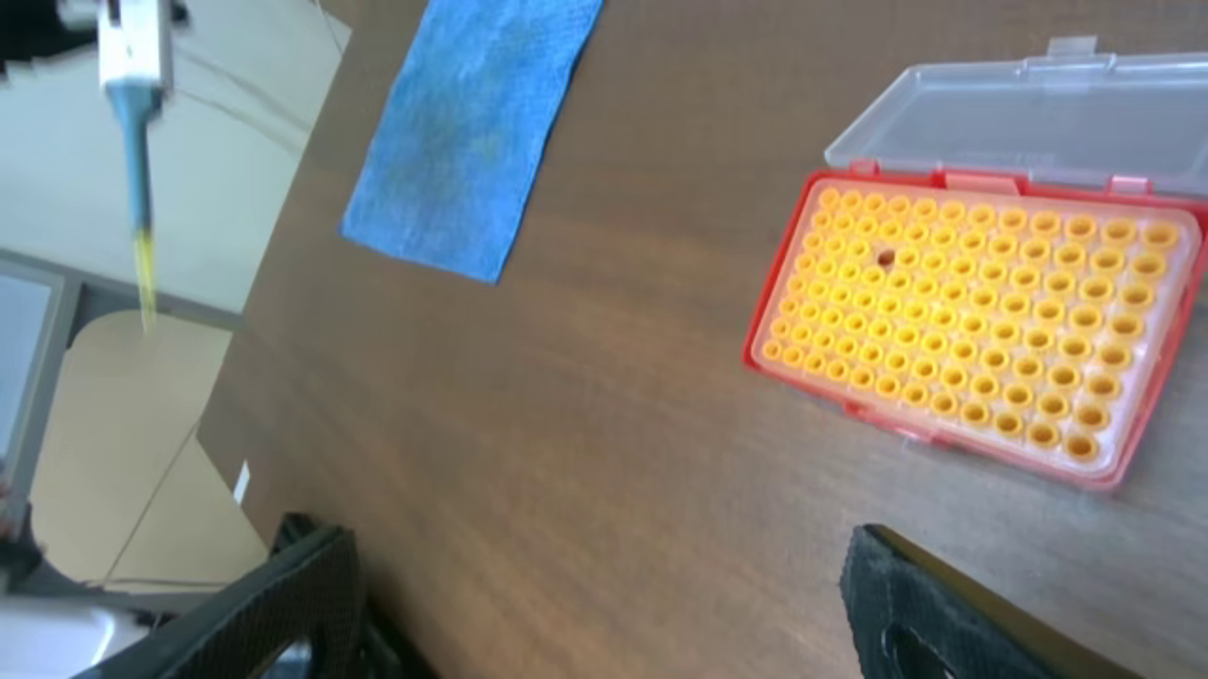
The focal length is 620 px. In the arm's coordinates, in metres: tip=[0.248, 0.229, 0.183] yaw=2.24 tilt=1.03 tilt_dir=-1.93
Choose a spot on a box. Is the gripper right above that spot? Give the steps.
Box: at (982, 331)
Where the gripper would land: (933, 553)
Error right in the picture ≈ 0.038 m
Error up in the picture ≈ 0.067 m
Picture right, in the arm's axes = (cos(yaw), sin(yaw)) = (cos(2.24), sin(2.24)) = (-0.620, 0.784)
Picture up, in the arm's axes = (-sin(yaw), cos(yaw)) = (-0.784, -0.620)
Move = error right × picture right + error up × picture up = 0.038 × (-0.620, 0.784) + 0.067 × (-0.784, -0.620) = (-0.076, -0.012) m
Goal = tip + move = (0.248, 0.229) + (-0.076, -0.012) = (0.172, 0.217) m
Distance to move = √((-0.076)² + (-0.012)²) = 0.077 m
Lined up (within 0.02 m)? 0.077 ≥ 0.02, so no
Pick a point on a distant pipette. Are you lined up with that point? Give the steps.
Distant pipette: at (131, 95)
Where the gripper would land: (933, 553)
Error right in the picture ≈ -0.278 m
Error up in the picture ≈ 0.210 m
Picture right, in the arm's axes = (cos(yaw), sin(yaw)) = (cos(2.24), sin(2.24)) = (-0.620, 0.784)
Picture up, in the arm's axes = (-sin(yaw), cos(yaw)) = (-0.784, -0.620)
Move = error right × picture right + error up × picture up = -0.278 × (-0.620, 0.784) + 0.210 × (-0.784, -0.620) = (0.008, -0.348) m
Goal = tip + move = (0.248, 0.229) + (0.008, -0.348) = (0.256, -0.119) m
Distance to move = √(0.008² + (-0.348)²) = 0.348 m
Lined up (within 0.02 m)? 0.348 ≥ 0.02, so no
